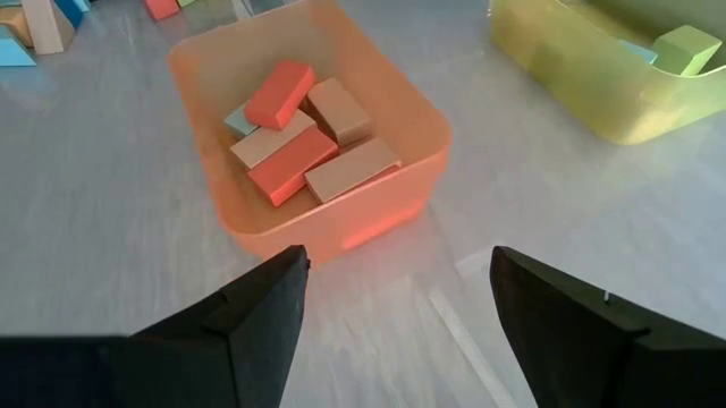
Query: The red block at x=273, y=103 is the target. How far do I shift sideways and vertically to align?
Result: Translate 3.0 inches to the left and 1.1 inches up.
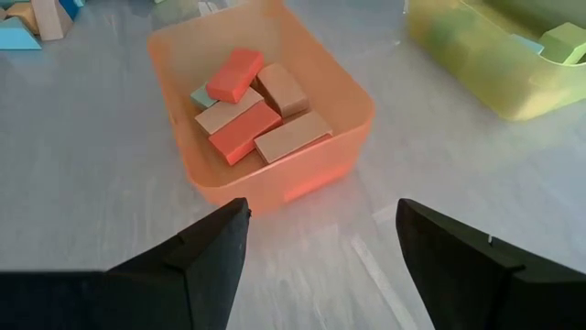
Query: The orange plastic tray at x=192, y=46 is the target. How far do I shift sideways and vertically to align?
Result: Translate 4.2 inches to the left and 2.4 inches up.
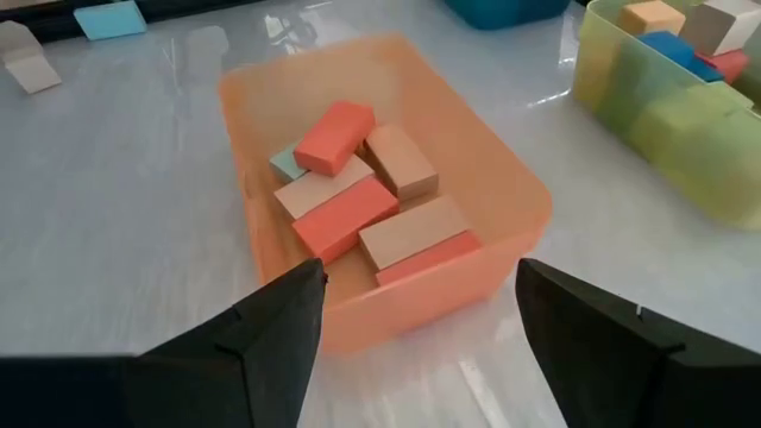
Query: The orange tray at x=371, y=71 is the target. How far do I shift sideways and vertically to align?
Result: Translate 0.7 inches to the left and 2.1 inches up.
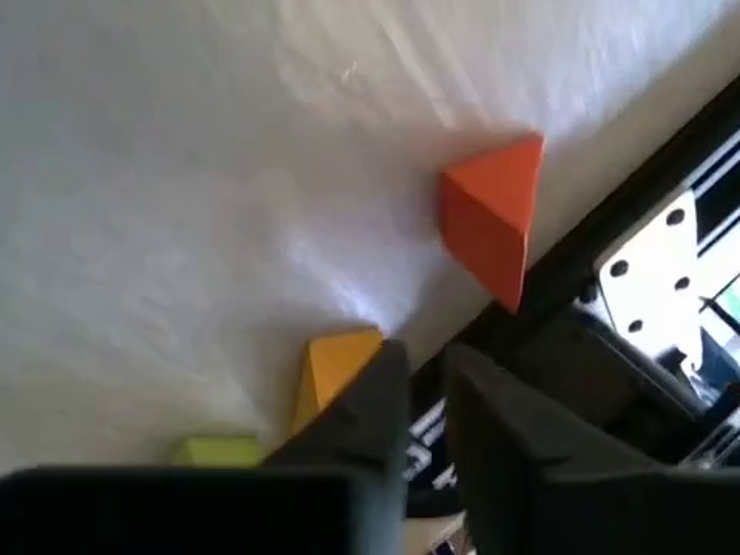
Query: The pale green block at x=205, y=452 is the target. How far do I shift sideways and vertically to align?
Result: Translate 2.8 inches to the left and 2.3 inches down.
